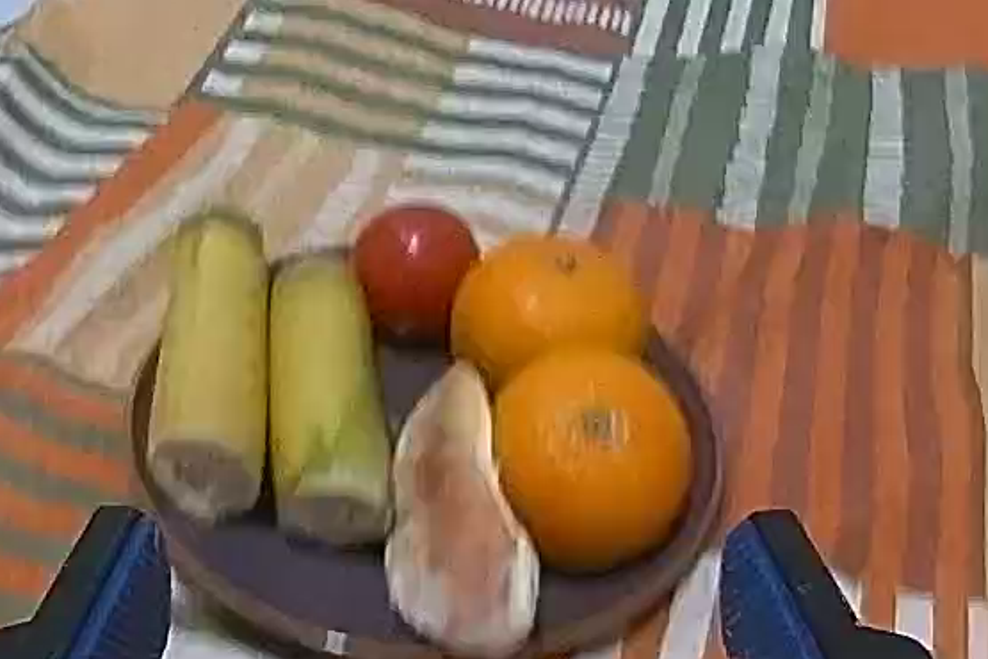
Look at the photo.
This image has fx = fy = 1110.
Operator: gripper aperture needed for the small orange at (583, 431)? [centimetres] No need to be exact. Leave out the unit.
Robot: 6
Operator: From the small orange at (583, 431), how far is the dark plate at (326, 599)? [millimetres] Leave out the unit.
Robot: 87
